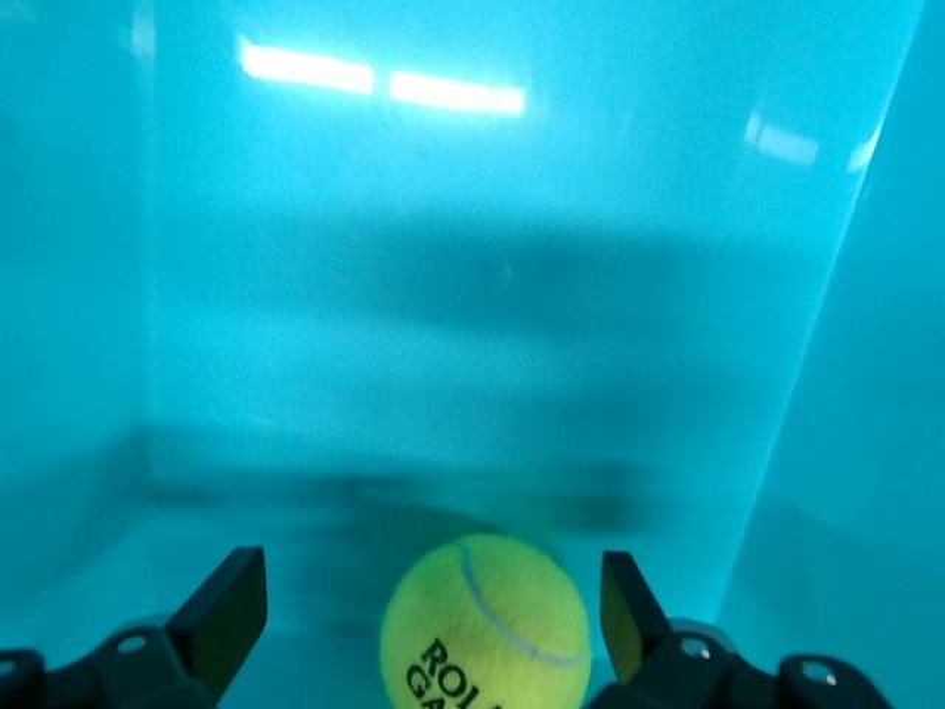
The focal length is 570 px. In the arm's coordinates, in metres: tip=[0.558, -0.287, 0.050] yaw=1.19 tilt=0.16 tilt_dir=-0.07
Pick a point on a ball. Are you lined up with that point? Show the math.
Ball: at (489, 628)
Where the gripper would land: (438, 487)
Gap right in the image ≈ 0.014 m
Gap up in the image ≈ -0.025 m
Image right, in the arm's axes = (cos(yaw), sin(yaw)) = (cos(1.19), sin(1.19)) = (0.372, 0.928)
Image up, in the arm's axes = (-sin(yaw), cos(yaw)) = (-0.928, 0.372)
Move = gap right * image right + gap up * image up = 0.014 * (0.372, 0.928) + (-0.025) * (-0.928, 0.372) = (0.028, 0.004) m
Goal = tip + move = (0.558, -0.287) + (0.028, 0.004) = (0.586, -0.283) m
Distance to move = sqrt(0.028^2 + 0.004^2) = 0.028 m
Lined up (within 0.02 m)? 0.028 >= 0.02, so no
